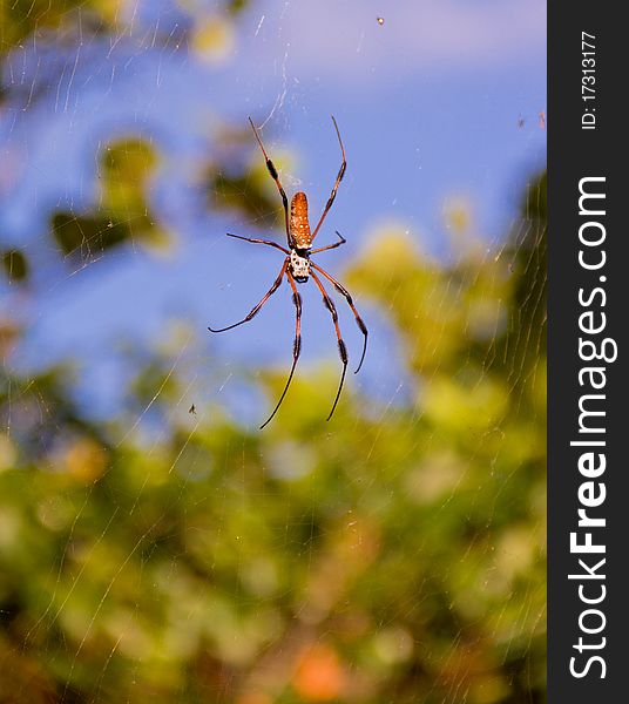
What is the true length of the golden orb weaver spider, not its size in pixels? A rough figure will do. Say it as you would aloud. Ten centimetres.
Is the golden orb weaver spider more than 2.9 centimetres wide, edge to edge? (Y/N) Y.
Tell me the distance between the camera and the golden orb weaver spider. A rough figure will do. Say it as you would aloud. Forty-seven centimetres.
